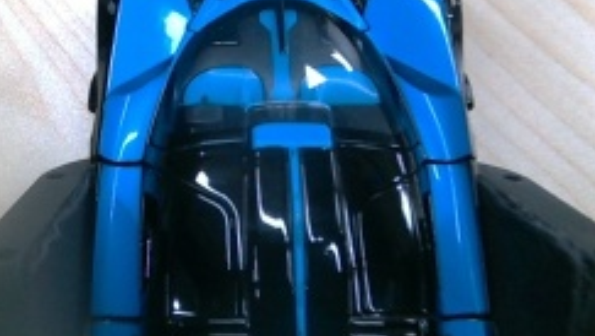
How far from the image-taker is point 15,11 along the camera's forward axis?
11.7 cm

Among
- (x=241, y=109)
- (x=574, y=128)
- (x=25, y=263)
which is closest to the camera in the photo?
(x=25, y=263)

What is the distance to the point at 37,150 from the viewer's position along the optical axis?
0.352ft

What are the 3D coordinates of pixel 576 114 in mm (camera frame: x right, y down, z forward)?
(60, -12, 125)

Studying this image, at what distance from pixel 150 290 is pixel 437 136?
0.047m

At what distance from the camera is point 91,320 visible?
6.9cm

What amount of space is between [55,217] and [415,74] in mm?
57

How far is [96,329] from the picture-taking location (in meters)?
0.068

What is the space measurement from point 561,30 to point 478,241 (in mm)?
76

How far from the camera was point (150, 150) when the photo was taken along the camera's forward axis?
3.02 inches

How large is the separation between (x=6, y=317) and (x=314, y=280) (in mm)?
37

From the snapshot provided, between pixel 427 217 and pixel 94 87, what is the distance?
0.075 meters

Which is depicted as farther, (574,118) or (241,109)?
(574,118)

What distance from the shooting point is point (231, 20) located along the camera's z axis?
3.73 inches

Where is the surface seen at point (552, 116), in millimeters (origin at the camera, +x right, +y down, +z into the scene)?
(55, -11, 124)

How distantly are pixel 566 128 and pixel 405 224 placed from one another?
0.219ft

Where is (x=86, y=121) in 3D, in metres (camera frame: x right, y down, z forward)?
(-0.046, -0.010, 0.110)

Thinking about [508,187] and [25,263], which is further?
[508,187]

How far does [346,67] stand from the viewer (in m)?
0.086

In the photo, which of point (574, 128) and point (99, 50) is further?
point (574, 128)

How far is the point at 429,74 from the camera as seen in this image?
0.086 meters

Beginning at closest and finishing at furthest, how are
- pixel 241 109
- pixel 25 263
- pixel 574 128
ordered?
pixel 25 263 → pixel 241 109 → pixel 574 128

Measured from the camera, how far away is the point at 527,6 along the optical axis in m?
0.132
